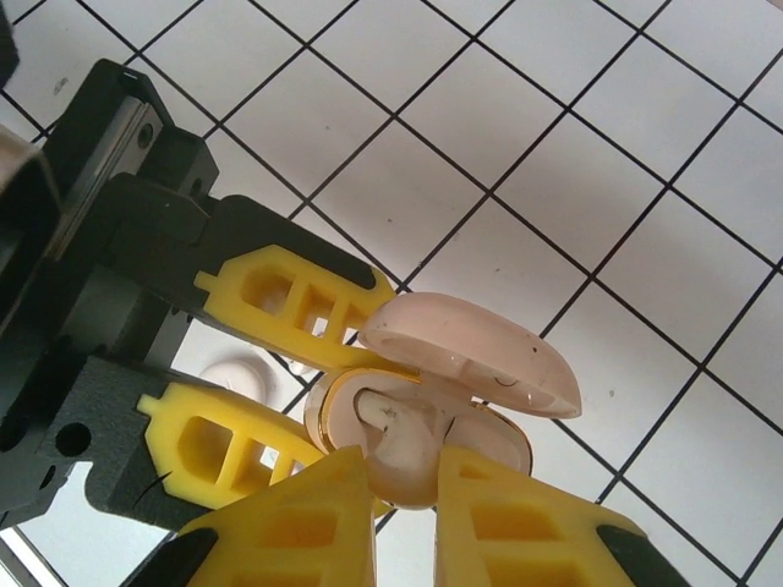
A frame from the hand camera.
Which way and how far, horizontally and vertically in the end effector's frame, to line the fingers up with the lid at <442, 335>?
Right by 8 millimetres, up by 24 millimetres.

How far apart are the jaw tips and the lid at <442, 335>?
Roughly 28 millimetres.

